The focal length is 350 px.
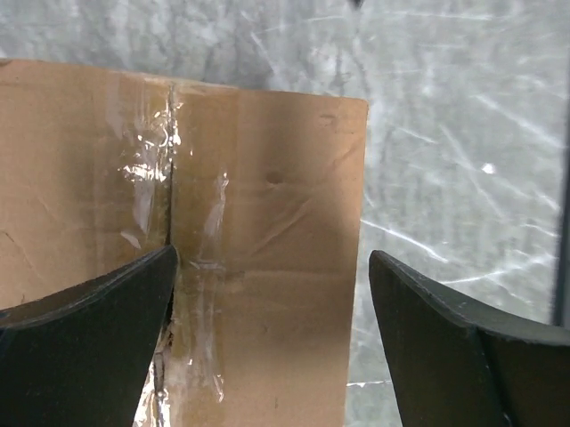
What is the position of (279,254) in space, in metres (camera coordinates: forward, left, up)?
(0.146, 0.002, -0.016)

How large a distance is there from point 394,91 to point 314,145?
0.148 meters

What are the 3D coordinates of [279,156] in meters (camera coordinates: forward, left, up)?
(0.142, 0.002, 0.024)

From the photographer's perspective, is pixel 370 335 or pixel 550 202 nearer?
pixel 370 335

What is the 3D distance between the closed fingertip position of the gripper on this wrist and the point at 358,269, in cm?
13.3

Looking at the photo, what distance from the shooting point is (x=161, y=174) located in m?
0.136

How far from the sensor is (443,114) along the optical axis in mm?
267

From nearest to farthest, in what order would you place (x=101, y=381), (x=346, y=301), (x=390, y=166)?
(x=101, y=381), (x=346, y=301), (x=390, y=166)

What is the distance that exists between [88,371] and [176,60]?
204 millimetres

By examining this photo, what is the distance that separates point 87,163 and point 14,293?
0.184 ft

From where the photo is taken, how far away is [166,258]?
5.45 inches

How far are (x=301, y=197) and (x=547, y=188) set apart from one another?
0.845 feet

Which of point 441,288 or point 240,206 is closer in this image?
point 441,288

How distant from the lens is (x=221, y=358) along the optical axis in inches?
5.74

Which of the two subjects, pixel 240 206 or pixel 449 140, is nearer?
pixel 240 206

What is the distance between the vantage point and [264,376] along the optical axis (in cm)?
14.9

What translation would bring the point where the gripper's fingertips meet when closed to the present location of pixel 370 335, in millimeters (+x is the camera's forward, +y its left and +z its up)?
(120, -73, -76)

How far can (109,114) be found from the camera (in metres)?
0.131

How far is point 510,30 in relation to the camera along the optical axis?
0.272 m

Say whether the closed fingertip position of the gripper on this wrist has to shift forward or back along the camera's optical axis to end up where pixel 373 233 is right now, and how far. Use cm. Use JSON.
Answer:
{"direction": "forward", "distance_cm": 11.4}

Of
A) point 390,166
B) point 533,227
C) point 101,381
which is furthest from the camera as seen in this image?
point 533,227

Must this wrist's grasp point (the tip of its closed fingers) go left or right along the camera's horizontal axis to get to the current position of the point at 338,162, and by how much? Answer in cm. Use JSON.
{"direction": "right", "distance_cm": 2.9}

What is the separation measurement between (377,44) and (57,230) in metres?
0.237

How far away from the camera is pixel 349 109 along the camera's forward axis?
144 millimetres

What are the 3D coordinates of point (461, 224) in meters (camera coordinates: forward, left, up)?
(0.277, -0.142, -0.007)

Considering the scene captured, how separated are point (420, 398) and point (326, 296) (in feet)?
0.207

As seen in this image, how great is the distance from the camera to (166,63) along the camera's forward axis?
0.229m
